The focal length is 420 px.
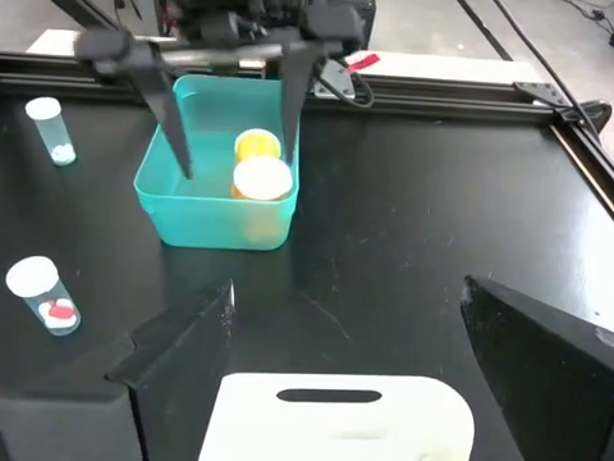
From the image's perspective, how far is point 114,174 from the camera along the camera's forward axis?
0.414 m

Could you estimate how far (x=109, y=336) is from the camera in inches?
11.83

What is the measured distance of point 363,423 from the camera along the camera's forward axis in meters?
0.245

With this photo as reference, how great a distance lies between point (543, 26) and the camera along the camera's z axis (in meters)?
2.985

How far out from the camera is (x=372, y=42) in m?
2.575

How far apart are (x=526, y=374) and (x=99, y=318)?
30.4cm

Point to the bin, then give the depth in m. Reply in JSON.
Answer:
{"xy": [202, 222], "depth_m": 0.331}

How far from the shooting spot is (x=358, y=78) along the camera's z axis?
1.737 feet

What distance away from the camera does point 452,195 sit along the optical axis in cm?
43.2

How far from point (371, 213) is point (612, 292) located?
22.4 cm

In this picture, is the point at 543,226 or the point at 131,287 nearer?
the point at 131,287

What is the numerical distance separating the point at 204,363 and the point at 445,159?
1.452 feet

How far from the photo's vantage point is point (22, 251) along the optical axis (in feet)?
1.131

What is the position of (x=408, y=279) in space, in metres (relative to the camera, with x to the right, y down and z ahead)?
(0.087, 0.042, 0.354)

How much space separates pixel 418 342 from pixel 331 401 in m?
0.114

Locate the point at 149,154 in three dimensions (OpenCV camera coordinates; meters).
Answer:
(-0.123, -0.060, 0.329)

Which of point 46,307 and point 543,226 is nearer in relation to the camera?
point 46,307

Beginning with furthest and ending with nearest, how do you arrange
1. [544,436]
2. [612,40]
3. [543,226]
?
[612,40] → [543,226] → [544,436]
